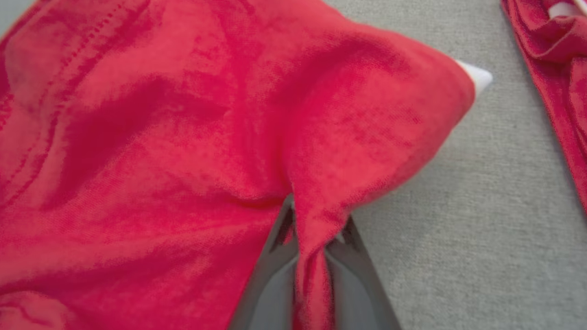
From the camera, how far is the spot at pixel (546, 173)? Around 5.3 inches
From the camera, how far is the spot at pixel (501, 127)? Around 5.9 inches
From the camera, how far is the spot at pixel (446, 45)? Around 7.2 inches
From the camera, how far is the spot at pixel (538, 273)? Around 4.6 inches
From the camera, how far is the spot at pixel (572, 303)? Around 4.3 inches
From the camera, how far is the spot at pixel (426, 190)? Around 5.4 inches
